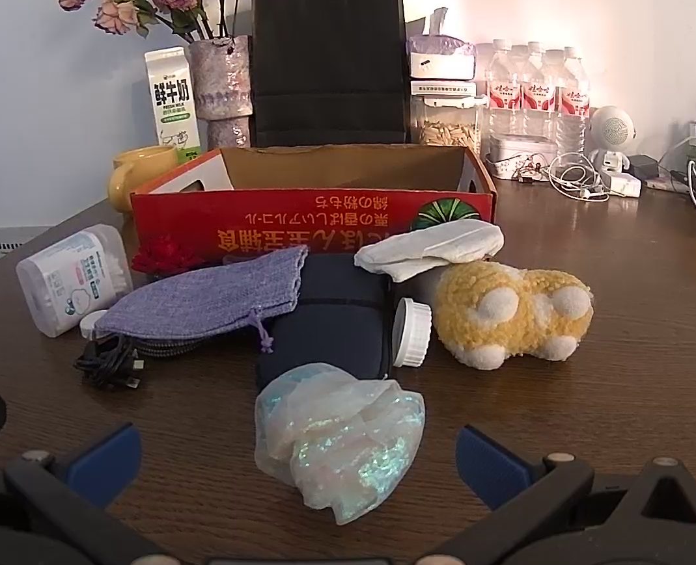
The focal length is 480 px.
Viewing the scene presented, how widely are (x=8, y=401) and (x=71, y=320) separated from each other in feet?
0.290

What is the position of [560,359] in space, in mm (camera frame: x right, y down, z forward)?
(132, 45, 277)

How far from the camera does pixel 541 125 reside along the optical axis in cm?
75.4

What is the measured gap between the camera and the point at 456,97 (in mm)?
680

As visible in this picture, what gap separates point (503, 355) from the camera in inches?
10.55

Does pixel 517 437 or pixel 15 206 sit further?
pixel 15 206

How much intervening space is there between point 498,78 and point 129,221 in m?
0.627

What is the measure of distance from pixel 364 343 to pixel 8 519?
0.212 m

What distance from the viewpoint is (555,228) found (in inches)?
20.34

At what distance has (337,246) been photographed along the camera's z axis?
41.1cm

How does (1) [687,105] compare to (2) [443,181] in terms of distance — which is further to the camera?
(1) [687,105]

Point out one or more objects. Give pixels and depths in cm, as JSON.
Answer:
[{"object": "red cardboard box", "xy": [312, 227], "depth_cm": 40.5}, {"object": "crumpled iridescent bag", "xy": [340, 448], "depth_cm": 16.6}, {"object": "purple cloth pouch", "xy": [207, 294], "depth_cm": 32.9}, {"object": "yellow plush toy", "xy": [514, 314], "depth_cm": 25.9}]

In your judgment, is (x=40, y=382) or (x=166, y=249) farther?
(x=166, y=249)

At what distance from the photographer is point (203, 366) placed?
0.958 ft

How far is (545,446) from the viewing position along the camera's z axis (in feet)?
0.732

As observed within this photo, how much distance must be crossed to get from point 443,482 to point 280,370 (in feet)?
0.332

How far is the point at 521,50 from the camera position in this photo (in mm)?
730

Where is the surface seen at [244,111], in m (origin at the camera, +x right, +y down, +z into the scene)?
(-0.174, -0.299, 0.790)
